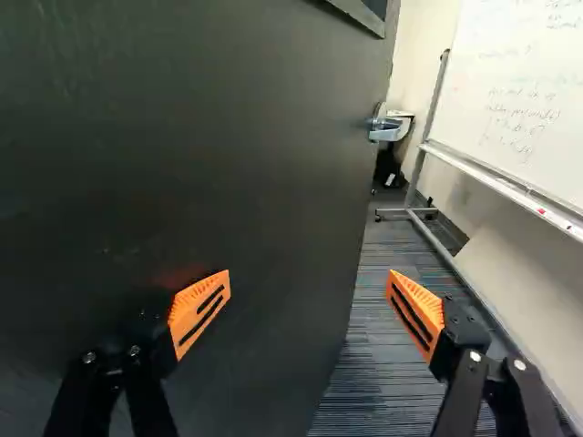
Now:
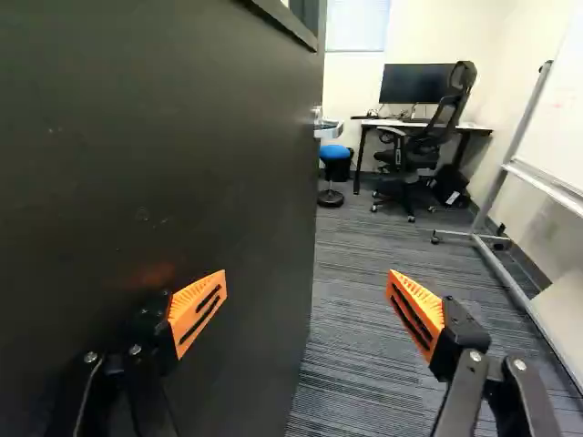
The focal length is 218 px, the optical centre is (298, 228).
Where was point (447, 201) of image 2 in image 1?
[386, 183]
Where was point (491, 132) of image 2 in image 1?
[413, 117]
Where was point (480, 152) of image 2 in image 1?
[407, 136]
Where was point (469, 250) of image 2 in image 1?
[405, 223]
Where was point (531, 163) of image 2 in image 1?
[442, 141]
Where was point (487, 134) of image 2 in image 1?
[411, 119]
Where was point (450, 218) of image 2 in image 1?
[388, 197]
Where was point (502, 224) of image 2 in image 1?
[430, 197]
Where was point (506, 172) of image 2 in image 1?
[424, 151]
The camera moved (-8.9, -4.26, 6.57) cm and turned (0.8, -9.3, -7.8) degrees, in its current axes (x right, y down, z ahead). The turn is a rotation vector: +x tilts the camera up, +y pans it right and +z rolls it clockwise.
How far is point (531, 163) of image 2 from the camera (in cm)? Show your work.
Match in image 1: (442, 141)
Lens distortion: too large to triangulate
Estimated depth ≈ 121.2 cm
